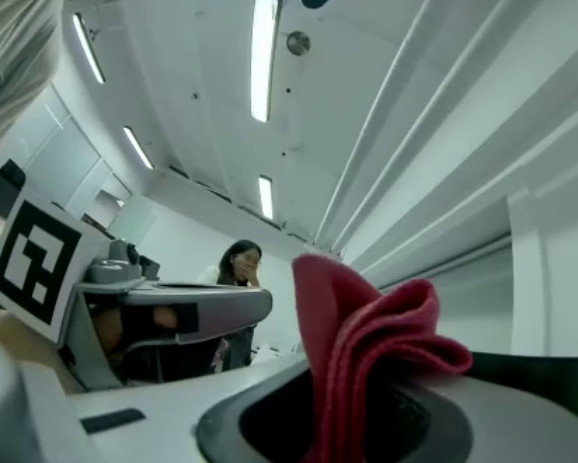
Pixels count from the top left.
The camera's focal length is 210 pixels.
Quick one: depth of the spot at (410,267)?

111.9 centimeters.

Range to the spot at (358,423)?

6.8 centimeters.

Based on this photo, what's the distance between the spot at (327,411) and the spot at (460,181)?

100.1 centimeters.

